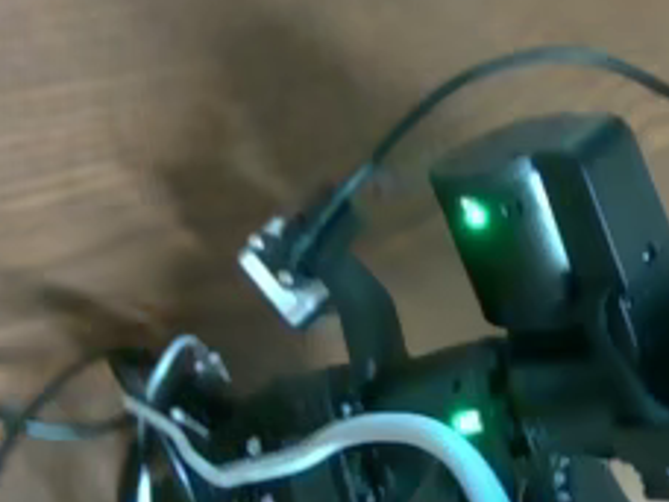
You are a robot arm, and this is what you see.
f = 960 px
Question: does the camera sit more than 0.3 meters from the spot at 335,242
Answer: Yep

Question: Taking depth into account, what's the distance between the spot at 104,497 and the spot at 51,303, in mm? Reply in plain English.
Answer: Between the spot at 104,497 and the spot at 51,303, the distance is 80 millimeters.

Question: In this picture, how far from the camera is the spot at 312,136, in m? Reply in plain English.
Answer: The depth of the spot at 312,136 is 0.514 meters.

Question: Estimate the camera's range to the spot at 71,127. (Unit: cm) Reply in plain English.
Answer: The spot at 71,127 lies at roughly 43.8 centimeters from the camera.

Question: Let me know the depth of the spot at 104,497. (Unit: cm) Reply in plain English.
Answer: In camera coordinates, the spot at 104,497 has a depth of 41.0 centimeters.

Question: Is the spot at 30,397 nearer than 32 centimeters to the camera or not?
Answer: Nope

